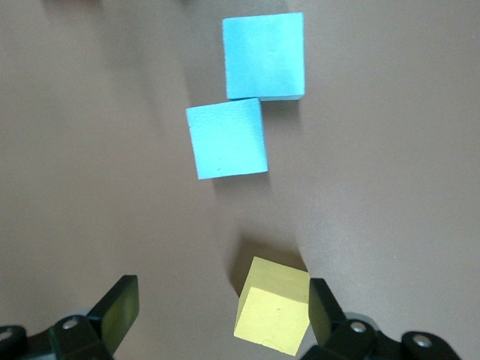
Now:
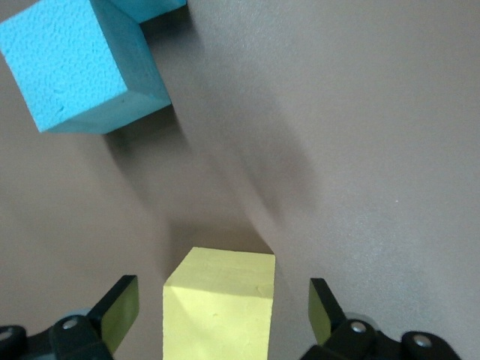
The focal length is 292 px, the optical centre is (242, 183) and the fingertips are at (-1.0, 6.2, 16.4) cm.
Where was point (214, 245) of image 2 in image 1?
[269, 258]
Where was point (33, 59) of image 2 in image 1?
[209, 135]
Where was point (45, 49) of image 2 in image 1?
[220, 131]
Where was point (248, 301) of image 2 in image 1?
[302, 306]
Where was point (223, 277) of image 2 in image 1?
[282, 285]
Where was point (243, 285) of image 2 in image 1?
[296, 293]
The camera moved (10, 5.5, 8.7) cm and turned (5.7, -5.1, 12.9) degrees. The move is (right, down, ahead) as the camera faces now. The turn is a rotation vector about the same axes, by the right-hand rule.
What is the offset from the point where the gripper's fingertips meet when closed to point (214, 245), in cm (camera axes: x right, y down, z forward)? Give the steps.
Match in image 1: (269, 258)
Lens distortion: small
With the camera's turn undone = (269, 258) rotated by (-5.7, 5.1, -12.9) degrees = (317, 280)
Shift in x = 317 - 214 = 103 px
Pixels from centre = 317 - 242 = 75 px
Depth = (focal length × move right - pixels from centre × move ahead) / shift = (292 × 10 - 75 × 8.7) / 103 = (2920 - 652.5) / 103 = 2267.5 / 103 = 22.0 cm
Right of the camera = (x - centre x) × depth / focal length = (214 - 242) × 22.0 / 292 = -2.1 cm
Down from the camera = (y - centre y) × depth / focal length = (245 - 183) × 22.0 / 292 = 4.7 cm
From the fingertips = (right, down, depth) - fingertips = (-2.1, 4.7, 22.0) - (-1.0, 6.2, 16.4) = (-1.1, -1.5, 5.6) cm
Between the fingers? no
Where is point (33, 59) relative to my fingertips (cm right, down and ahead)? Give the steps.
Match in image 1: (209, 135)
Lens distortion: small
With the camera's turn undone = (209, 135) rotated by (-5.7, 5.1, -12.9) degrees = (229, 170)
Shift in x = 229 - 33 = 196 px
Pixels from centre = 229 - 242 = -13 px
Depth = (focal length × move right - pixels from centre × move ahead) / shift = (292 × 10 - (-13) × 8.7) / 196 = (2920 - (-113.1)) / 196 = 3033.1 / 196 = 15.5 cm
Right of the camera = (x - centre x) × depth / focal length = (33 - 242) × 15.5 / 292 = -11.1 cm
Down from the camera = (y - centre y) × depth / focal length = (59 - 183) × 15.5 / 292 = -6.6 cm
From the fingertips = (right, down, depth) - fingertips = (-11.1, -6.6, 15.5) - (-1.0, 6.2, 16.4) = (-10.1, -12.8, -0.9) cm
Between the fingers? no
